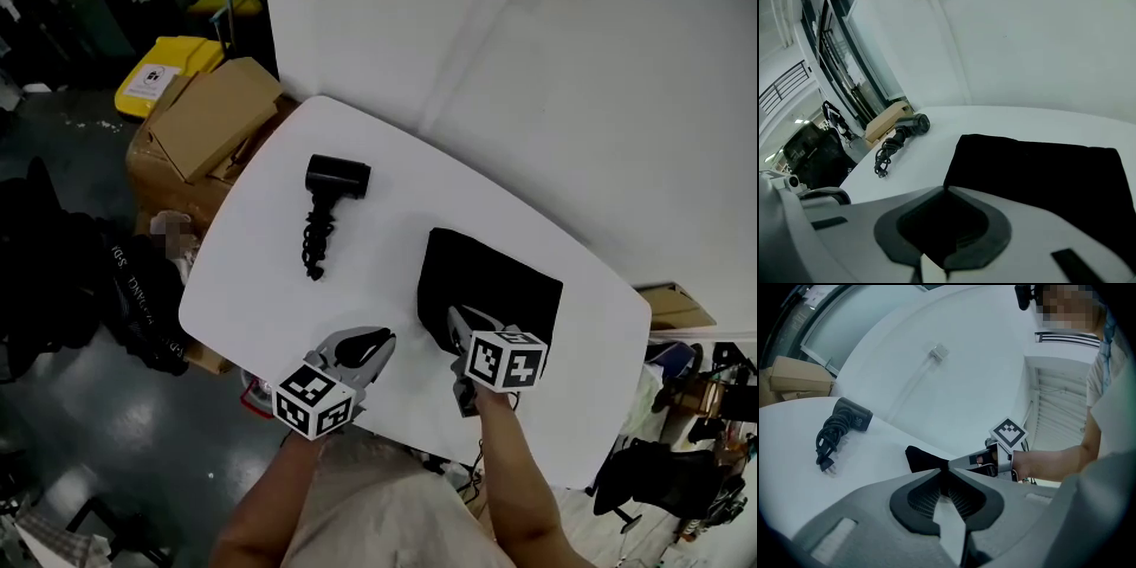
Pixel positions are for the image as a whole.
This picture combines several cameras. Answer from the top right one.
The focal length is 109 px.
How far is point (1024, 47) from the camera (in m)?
0.234
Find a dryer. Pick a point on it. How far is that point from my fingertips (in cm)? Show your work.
Where the fingertips would meet: at (939, 184), depth ≈ 10.7 cm
Dryer: at (908, 127), depth ≈ 35.5 cm
Forward = object depth − fingertip depth = 35.5 − 10.7 = 24.8 cm
Right of the fingertips ≈ -11.9 cm
Down from the fingertips ≈ -7.0 cm
Distance = √(forward² + right² + down²) = √(24.8² + (-11.9)² + (-7.0)²) = 28.4 cm
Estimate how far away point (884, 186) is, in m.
0.262
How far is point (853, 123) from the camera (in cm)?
282.4
